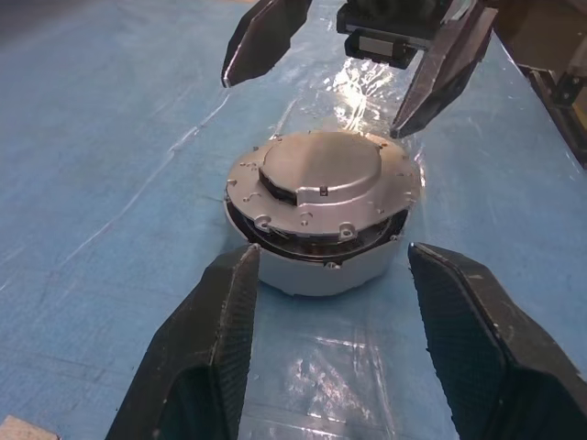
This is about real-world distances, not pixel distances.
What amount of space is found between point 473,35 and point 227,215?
0.419ft

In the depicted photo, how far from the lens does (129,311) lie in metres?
0.16

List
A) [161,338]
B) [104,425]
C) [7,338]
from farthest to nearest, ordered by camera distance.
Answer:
[7,338] → [104,425] → [161,338]

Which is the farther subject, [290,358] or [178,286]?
[178,286]

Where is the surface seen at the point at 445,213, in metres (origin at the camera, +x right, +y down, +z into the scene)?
(0.091, -0.007, 0.218)

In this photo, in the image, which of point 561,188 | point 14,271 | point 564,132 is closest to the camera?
point 14,271

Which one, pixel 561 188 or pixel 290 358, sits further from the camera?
pixel 561 188

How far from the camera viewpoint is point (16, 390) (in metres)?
0.14

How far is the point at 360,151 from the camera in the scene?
175mm

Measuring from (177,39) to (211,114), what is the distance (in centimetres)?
17.7

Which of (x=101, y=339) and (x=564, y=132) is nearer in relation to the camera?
(x=101, y=339)

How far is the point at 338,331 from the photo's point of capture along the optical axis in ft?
0.53

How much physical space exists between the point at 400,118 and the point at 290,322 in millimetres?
98

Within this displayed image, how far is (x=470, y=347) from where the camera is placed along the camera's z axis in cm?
6.9

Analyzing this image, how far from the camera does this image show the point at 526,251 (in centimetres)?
19.9

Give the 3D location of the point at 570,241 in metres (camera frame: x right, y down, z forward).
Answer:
(0.160, 0.010, 0.207)

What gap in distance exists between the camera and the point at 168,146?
0.25m

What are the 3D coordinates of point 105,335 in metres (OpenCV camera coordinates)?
(-0.083, 0.048, 0.153)

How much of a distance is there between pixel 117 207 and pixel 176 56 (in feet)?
0.76

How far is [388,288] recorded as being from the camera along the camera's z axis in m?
0.18

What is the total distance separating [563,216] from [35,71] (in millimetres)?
446

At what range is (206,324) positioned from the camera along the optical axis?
0.07 m

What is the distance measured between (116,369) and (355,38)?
0.618 feet
